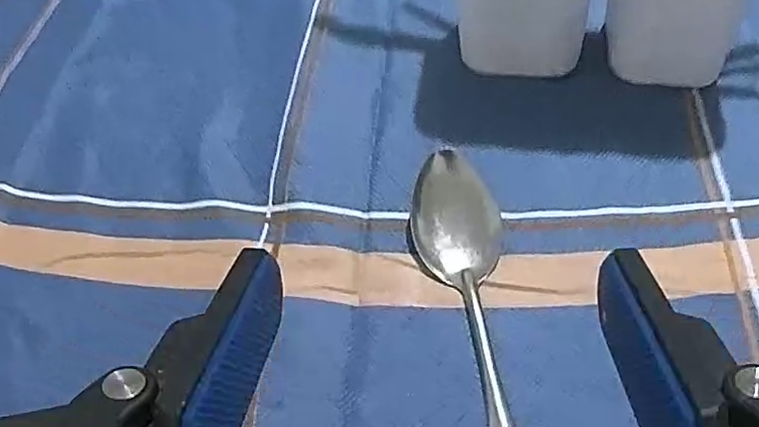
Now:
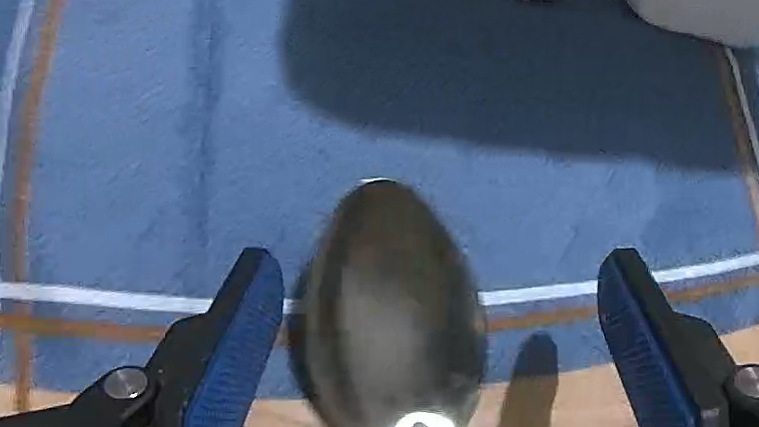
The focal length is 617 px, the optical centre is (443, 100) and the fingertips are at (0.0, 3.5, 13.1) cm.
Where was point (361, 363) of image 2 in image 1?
[439, 236]
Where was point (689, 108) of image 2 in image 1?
[655, 125]
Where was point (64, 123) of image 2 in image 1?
[308, 146]
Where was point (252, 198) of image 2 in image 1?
[396, 174]
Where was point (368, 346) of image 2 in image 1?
[440, 224]
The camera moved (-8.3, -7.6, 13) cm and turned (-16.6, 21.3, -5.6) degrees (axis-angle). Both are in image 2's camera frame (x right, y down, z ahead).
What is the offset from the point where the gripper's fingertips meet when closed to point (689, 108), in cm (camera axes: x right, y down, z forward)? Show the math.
Same point in image 1: (655, 125)
Lens distortion: small
Corrected for the turn = (655, 125) rotated by (16.6, -21.3, 5.6) degrees = (424, -46)
Parallax in x = 424 - 689 = -265 px
Pixels from centre = 424 - 443 = -19 px
Depth = (focal length × move right - pixels from centre × move ahead) / parallax = (617 × (-8.3) - (-19) × 13) / (-265) = (-5121.1 - (-247)) / (-265) = -4874.1 / (-265) = 18.4 cm
Right of the camera ≈ 7.8 cm
Down from the camera ≈ 0.3 cm
From the fingertips = (right, down, depth) - fingertips = (7.8, 0.3, 18.4) - (0.0, 3.5, 13.1) = (7.8, -3.2, 5.3) cm
Is that point where the fingertips would close? no
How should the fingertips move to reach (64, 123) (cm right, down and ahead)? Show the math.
Same point in image 1: (308, 146)
Lens distortion: large, but it mostly cancels out here
Corrected for the turn = (308, 146) rotated by (16.6, -21.3, 5.6) degrees = (28, -74)
Parallax in y = -74 - 123 = -197 px
Pixels from centre = -74 - 100 = -174 px
Depth = (focal length × move down - pixels from centre × move ahead) / parallax = (617 × (-7.6) - (-174) × 13) / (-197) = (-4689.2 - (-2262)) / (-197) = -2427.2 / (-197) = 12.3 cm
Right of the camera ≈ -8.7 cm
Down from the camera ≈ 0.5 cm
From the fingertips = (right, down, depth) - fingertips = (-8.7, 0.5, 12.3) - (0.0, 3.5, 13.1) = (-8.7, -3.0, -0.8) cm
Is that point where the fingertips would close? no
